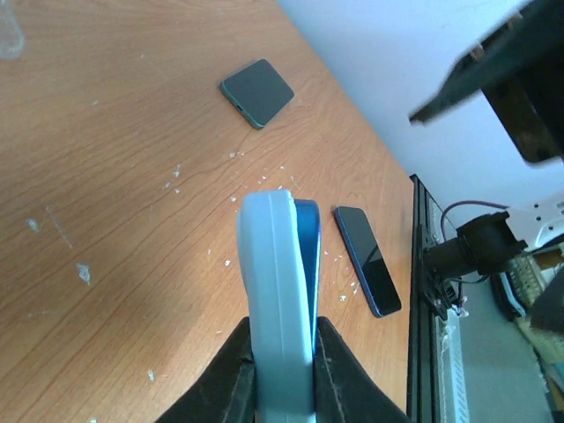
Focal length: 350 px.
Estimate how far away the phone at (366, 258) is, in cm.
44.5
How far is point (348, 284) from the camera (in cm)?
39.8
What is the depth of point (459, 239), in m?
0.553
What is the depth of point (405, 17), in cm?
69.3
